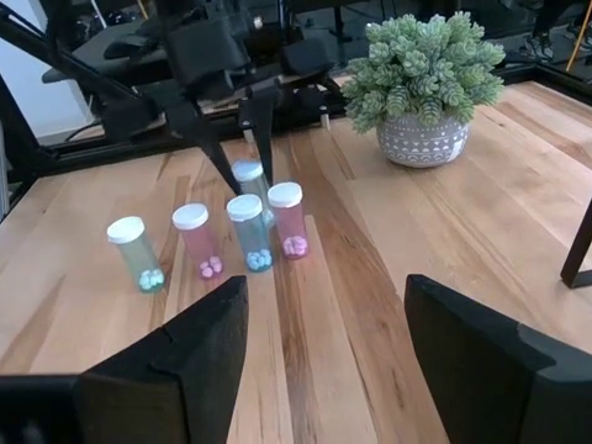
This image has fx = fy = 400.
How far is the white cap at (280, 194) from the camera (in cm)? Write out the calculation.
Physical size ≈ 2.6 cm
Opposite edges: (268, 194), (301, 194)
Size in the image = 301 - 268 = 33 px
Depth = focal length · physical size / size in the image = 400 · 2.6 / 33 = 31.5 cm
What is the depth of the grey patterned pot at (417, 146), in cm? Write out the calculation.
Physical size ≈ 8.4 cm
Opposite edges: (379, 141), (465, 141)
Size in the image = 465 - 379 = 86 px
Depth = focal length · physical size / size in the image = 400 · 8.4 / 86 = 39.1 cm
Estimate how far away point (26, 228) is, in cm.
44.8
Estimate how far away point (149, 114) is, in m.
0.298
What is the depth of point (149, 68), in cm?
82.6
